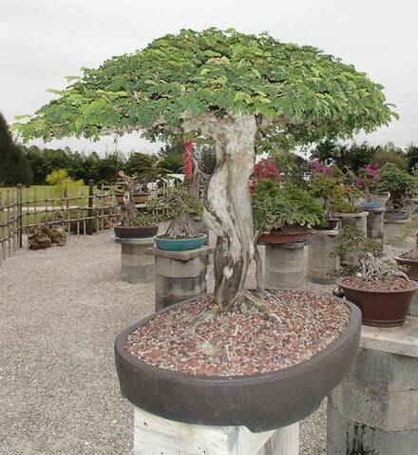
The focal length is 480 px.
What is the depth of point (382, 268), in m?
2.65
